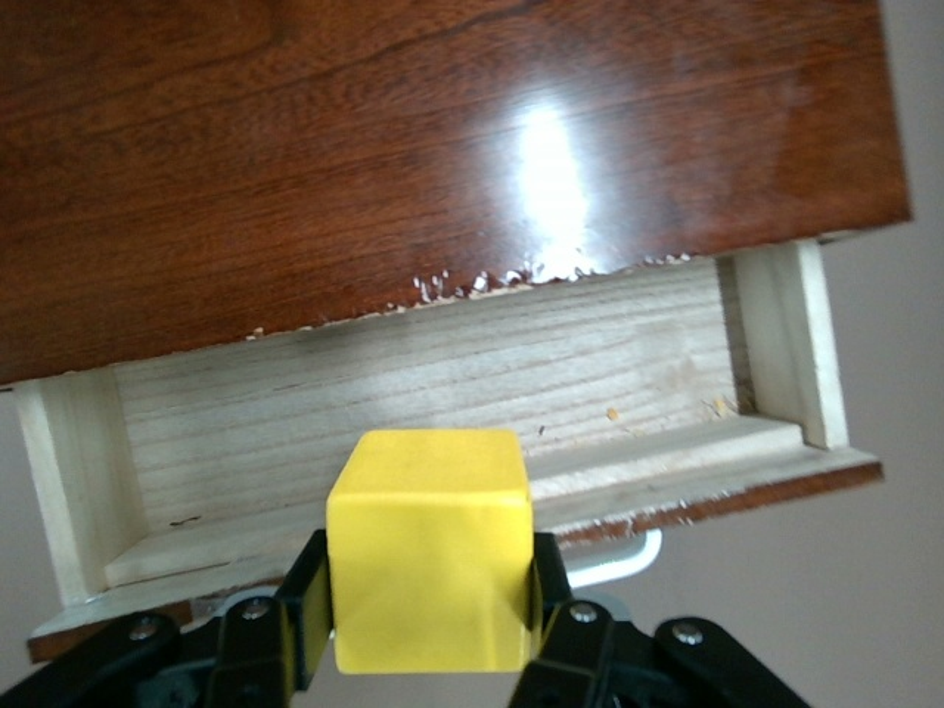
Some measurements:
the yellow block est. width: 49 mm
